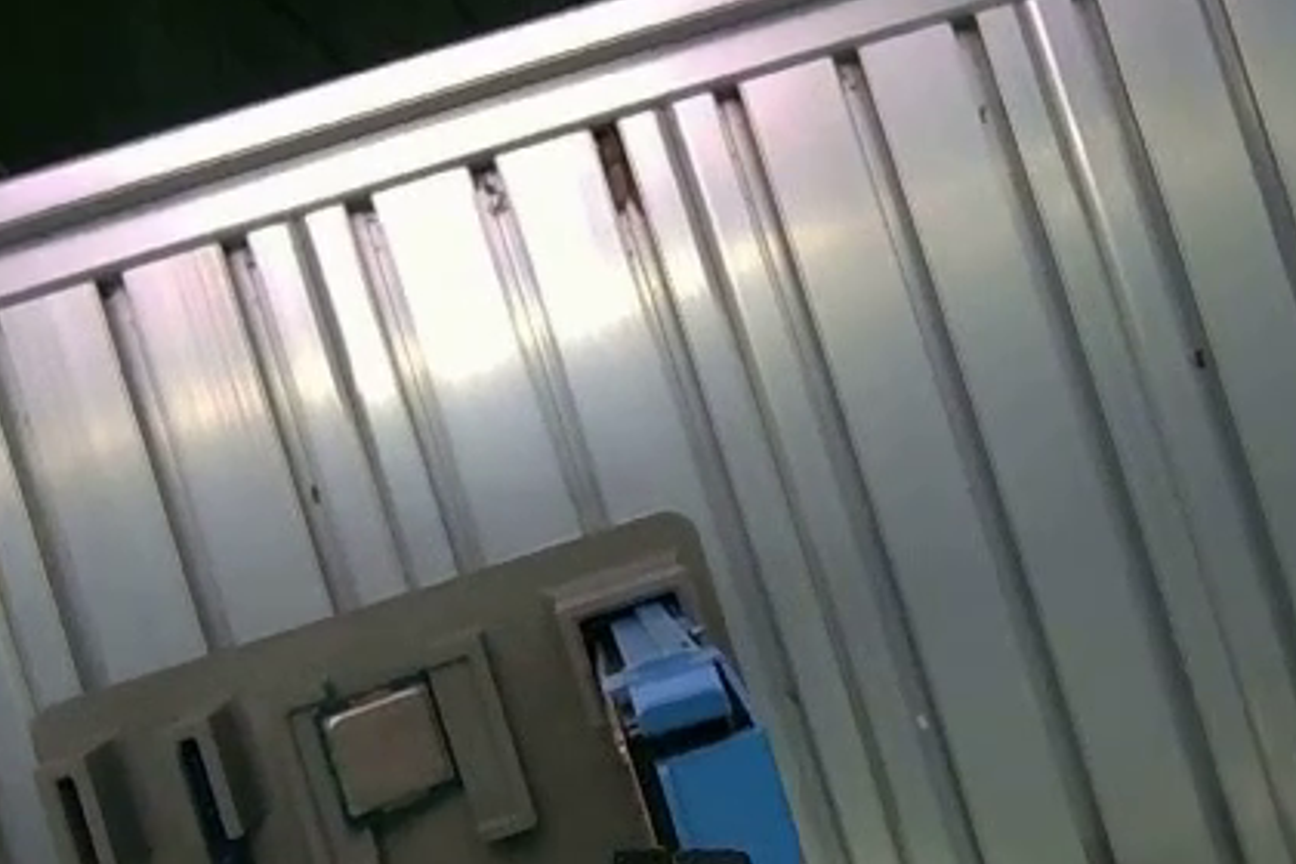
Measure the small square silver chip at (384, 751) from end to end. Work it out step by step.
Actual size ≈ 3.3 cm
Edge pixels: (335, 768), (443, 732)
Size in the image = √((443 − 335)² + (768 − 732)²) = 114 px
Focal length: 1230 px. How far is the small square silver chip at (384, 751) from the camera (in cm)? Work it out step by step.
Depth = focal length × actual size ÷ size in the image = 1230 × 3.3 ÷ 114 = 35.6 cm
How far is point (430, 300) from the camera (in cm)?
38.0
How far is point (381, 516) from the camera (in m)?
0.378
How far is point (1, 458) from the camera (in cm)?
37.4
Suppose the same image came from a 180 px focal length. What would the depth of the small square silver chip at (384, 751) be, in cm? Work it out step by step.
Depth = focal length × actual size ÷ size in the image = 180 × 3.3 ÷ 114 = 5.2 cm
